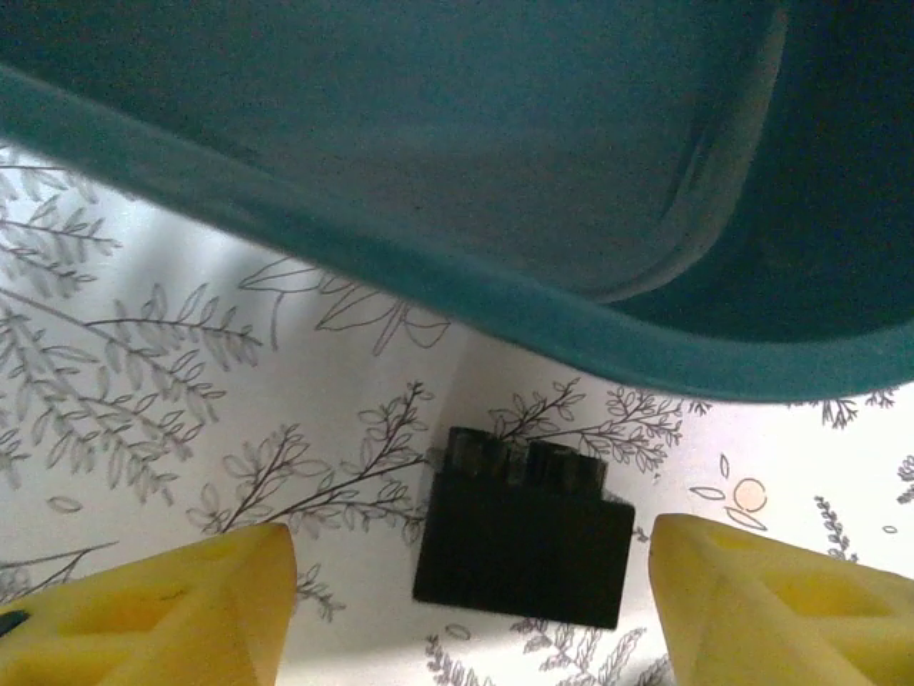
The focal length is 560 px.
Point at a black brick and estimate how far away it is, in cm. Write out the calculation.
Position in the image: (526, 532)
Endpoints: (428, 512), (629, 545)
Size in the image = √((629 - 428)² + (545 - 512)²) = 204 px
Physical size ≈ 3.1 cm
Distance = focal length · physical size / size in the image = 560 · 3.1 / 204 = 8.5 cm
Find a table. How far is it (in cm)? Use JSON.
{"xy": [172, 372], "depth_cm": 10.8}
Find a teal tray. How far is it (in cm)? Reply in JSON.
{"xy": [429, 130], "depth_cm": 11.3}
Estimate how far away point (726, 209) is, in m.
0.12
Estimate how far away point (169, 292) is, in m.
0.11
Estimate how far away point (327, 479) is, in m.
0.11
